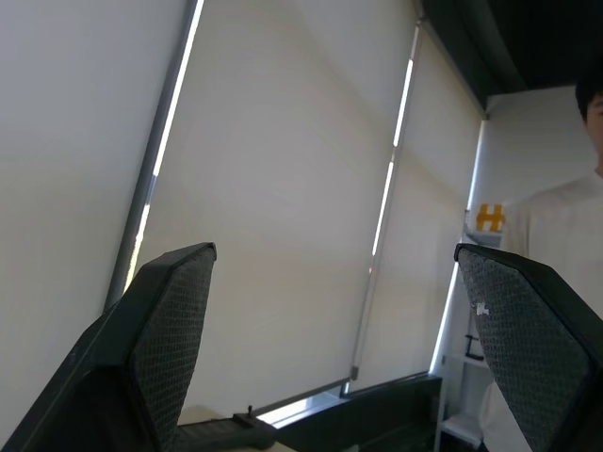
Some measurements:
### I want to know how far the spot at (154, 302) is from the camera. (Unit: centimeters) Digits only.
6.8

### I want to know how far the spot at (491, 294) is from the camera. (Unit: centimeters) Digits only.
8.7

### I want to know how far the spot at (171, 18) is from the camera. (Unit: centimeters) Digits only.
83.6

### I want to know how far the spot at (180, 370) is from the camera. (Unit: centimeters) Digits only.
7.7

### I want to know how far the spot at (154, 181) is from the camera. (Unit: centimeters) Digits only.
85.9

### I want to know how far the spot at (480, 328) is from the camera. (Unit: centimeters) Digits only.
9.2

